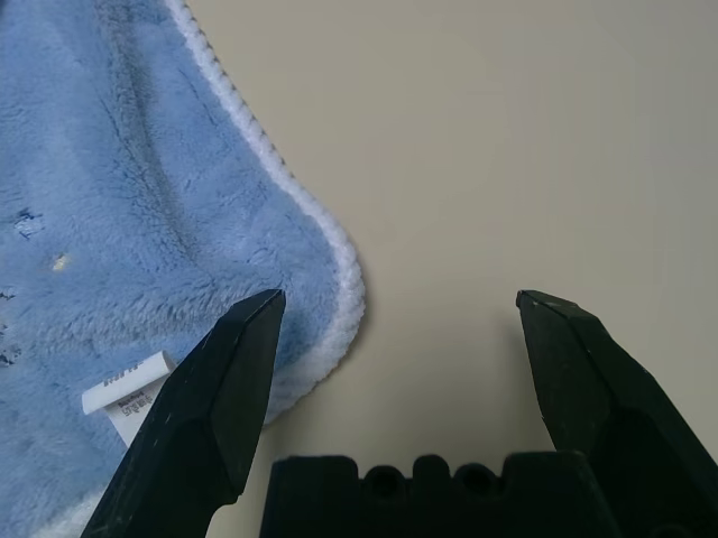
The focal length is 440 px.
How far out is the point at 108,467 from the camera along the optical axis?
11.7 cm

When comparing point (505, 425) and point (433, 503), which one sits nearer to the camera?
point (433, 503)

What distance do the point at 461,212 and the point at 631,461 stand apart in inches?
3.94

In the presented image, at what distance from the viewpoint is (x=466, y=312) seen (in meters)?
0.149

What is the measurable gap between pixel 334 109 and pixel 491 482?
0.445 feet

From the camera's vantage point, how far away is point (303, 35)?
167 mm

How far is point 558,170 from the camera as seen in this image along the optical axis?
0.564ft

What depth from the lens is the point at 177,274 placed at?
0.131 meters

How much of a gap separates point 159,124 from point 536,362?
0.442 ft

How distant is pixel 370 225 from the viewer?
0.151 meters

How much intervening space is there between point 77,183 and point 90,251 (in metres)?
0.022

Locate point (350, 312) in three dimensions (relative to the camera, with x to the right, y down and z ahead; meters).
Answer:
(-0.001, 0.013, 0.135)

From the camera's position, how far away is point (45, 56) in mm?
140

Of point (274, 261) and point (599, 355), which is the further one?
point (274, 261)

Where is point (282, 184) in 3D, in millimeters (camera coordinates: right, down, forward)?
(-23, -29, 147)

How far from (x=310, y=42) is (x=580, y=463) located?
162 millimetres

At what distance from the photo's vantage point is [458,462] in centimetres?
13.6

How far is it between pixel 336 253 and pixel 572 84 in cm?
13.2

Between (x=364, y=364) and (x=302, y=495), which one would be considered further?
(x=364, y=364)

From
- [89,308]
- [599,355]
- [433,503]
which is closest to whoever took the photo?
[433,503]

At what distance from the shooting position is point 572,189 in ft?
0.559

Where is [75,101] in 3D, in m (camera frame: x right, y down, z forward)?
(-0.088, -0.054, 0.138)

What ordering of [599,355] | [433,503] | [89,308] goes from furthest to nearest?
[89,308] → [599,355] → [433,503]
